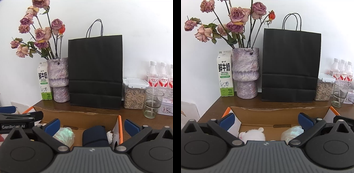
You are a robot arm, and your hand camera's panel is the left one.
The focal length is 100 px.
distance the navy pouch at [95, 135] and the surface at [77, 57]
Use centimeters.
34.5
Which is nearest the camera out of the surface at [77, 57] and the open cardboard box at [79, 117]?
open cardboard box at [79, 117]
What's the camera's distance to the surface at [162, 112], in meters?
0.345
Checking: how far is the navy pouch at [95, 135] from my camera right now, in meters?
0.242
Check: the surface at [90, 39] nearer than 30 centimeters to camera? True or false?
False
